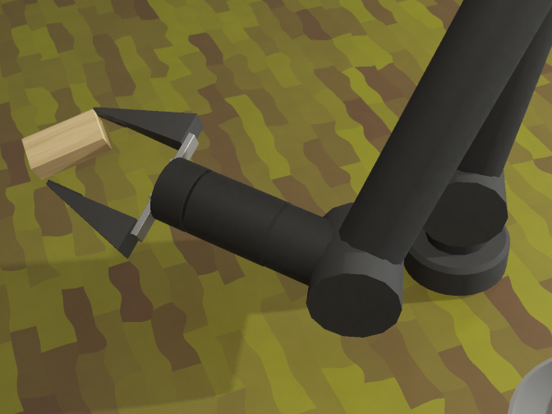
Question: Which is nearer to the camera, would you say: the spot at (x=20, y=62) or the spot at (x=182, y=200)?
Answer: The spot at (x=182, y=200).

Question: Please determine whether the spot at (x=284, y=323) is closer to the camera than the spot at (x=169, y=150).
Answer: Yes.

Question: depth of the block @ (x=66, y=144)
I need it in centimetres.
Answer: 76.2 cm.

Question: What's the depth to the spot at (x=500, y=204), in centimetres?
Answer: 70.1 cm.

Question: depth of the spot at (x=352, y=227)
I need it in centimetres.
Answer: 65.9 cm.

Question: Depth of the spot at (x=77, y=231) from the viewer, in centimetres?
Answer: 86.7 cm.

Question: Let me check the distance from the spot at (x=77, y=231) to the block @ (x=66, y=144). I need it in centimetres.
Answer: 13.1 cm.

